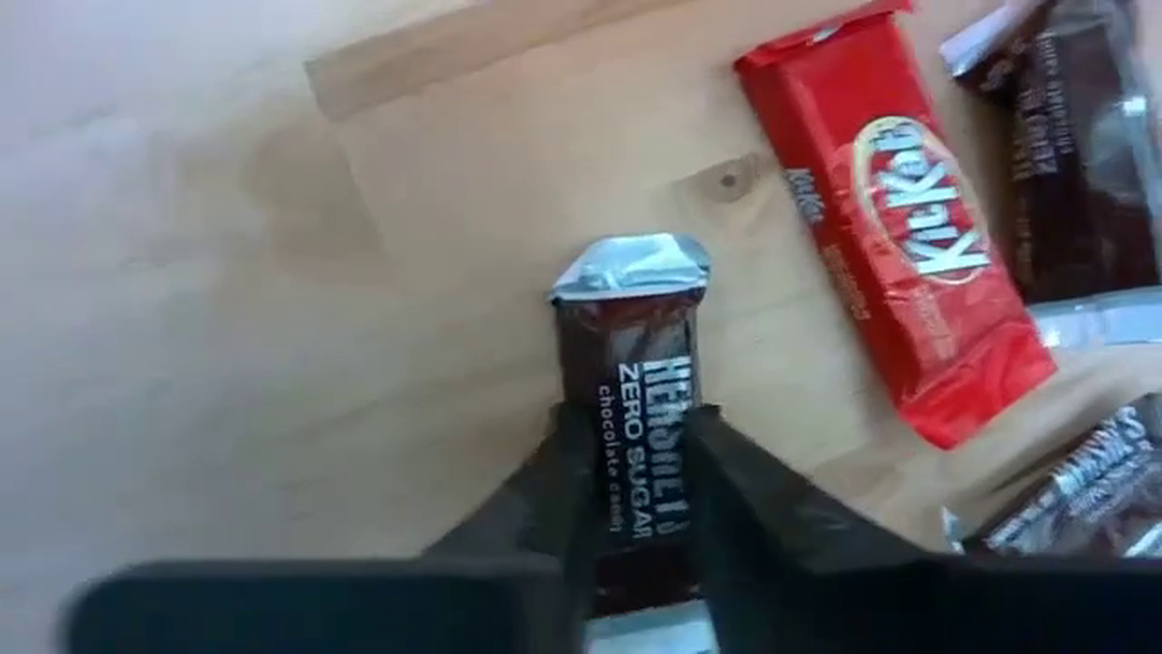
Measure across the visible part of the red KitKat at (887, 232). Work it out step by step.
True size ≈ 2.3 cm
Opposite edges: (824, 261), (966, 197)
Apparent size = √((966 - 824)² + (261 - 197)²) = 156 px
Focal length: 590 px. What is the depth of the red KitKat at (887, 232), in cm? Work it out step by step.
Distance from the camera = focal length × true size / apparent size = 590 × 2.3 / 156 = 8.7 cm
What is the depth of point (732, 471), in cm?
7.6
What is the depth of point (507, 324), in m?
0.08
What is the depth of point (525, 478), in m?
0.08
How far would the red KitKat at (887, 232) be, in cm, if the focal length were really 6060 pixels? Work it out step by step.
Distance from the camera = focal length × true size / apparent size = 6060 × 2.3 / 156 = 89.3 cm
